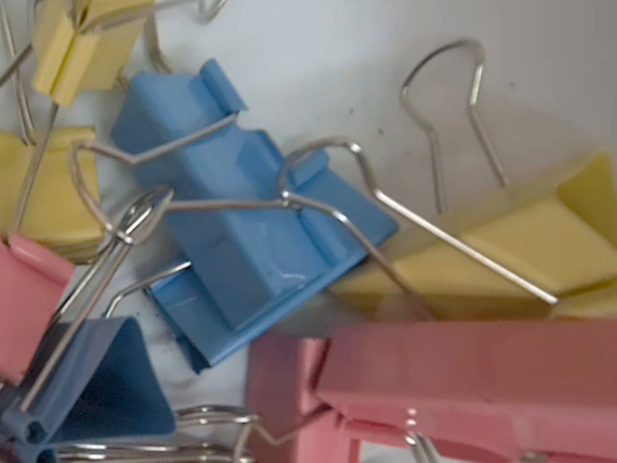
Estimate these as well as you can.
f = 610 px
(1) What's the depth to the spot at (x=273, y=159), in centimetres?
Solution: Around 14.1 cm.
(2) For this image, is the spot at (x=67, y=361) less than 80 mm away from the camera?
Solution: No.
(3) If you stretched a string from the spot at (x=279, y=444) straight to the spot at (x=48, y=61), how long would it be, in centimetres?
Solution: Roughly 9.3 cm.
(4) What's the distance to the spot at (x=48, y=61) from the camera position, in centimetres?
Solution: About 11.4 cm from the camera.
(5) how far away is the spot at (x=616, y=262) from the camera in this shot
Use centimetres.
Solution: I'd estimate 13.6 cm.
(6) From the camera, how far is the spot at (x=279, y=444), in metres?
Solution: It's roughly 0.143 m from the lens.
